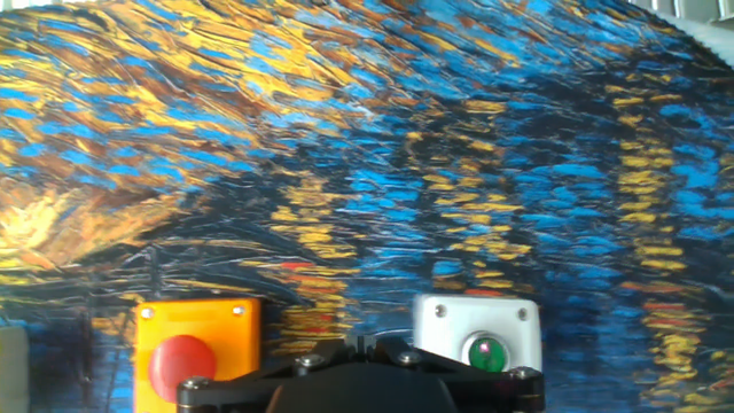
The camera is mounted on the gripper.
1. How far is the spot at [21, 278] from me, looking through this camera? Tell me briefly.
The spot at [21, 278] sits 39.4 cm from the camera.
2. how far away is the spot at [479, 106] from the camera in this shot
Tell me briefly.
The range from the camera to the spot at [479, 106] is 42.4 cm.
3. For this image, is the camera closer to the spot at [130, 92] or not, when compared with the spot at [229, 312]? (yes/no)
no
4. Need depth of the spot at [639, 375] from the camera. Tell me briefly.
From where the picture was taken, the spot at [639, 375] is about 39.8 cm away.
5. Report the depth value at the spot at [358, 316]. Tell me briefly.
From where the picture was taken, the spot at [358, 316] is about 39.8 cm away.
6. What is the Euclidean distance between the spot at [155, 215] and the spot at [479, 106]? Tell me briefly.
The 3D distance between the spot at [155, 215] and the spot at [479, 106] comes to 27.2 cm.
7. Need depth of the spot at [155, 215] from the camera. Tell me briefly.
The spot at [155, 215] sits 40.3 cm from the camera.
